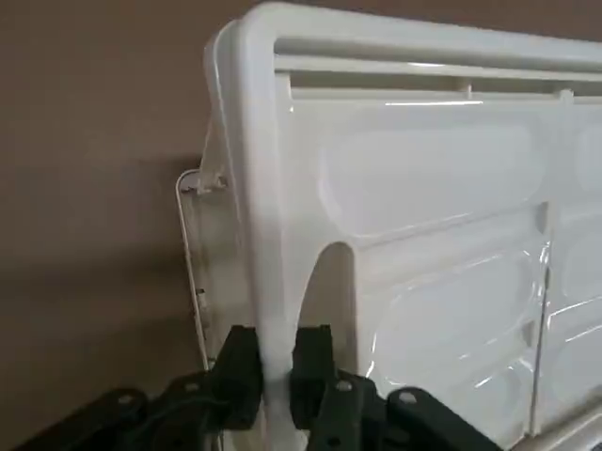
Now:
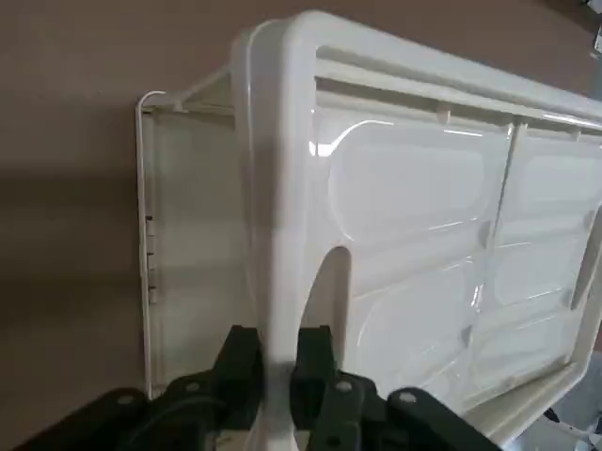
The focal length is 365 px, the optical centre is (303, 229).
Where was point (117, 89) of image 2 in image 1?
[157, 176]
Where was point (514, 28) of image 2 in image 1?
[560, 19]
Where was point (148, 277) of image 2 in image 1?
[207, 350]
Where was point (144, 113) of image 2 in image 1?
[182, 192]
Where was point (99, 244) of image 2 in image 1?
[158, 323]
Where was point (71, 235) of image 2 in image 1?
[132, 318]
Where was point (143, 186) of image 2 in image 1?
[191, 260]
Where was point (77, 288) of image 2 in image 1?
[143, 369]
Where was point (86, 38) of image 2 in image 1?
[125, 138]
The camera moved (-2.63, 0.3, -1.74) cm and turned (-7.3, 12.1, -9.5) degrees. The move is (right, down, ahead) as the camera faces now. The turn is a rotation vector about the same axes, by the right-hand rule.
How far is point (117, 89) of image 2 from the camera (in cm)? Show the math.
Same point in image 1: (157, 176)
Lens distortion: small
Corrected for the turn = (157, 176) rotated by (7.3, -12.1, 9.5) degrees = (68, 84)
Parallax in x = 68 − 117 = -49 px
Pixels from centre = 68 − 303 = -235 px
Depth = (focal length × move right − pixels from centre × move ahead) ÷ parallax = (365 × (-2.63) − (-235) × (-1.74)) ÷ (-49) = (-959.95 − 408.9) ÷ (-49) = -1368.85 ÷ (-49) = 27.9 cm
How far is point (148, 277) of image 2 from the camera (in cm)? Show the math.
Same point in image 1: (207, 350)
Lens distortion: small
Corrected for the turn = (207, 350) rotated by (7.3, -12.1, 9.5) degrees = (107, 284)
Parallax in x = 107 − 148 = -41 px
Pixels from centre = 107 − 303 = -196 px
Depth = (focal length × move right − pixels from centre × move ahead) ÷ parallax = (365 × (-2.63) − (-196) × (-1.74)) ÷ (-41) = (-959.95 − 341.04) ÷ (-41) = -1300.99 ÷ (-41) = 31.7 cm
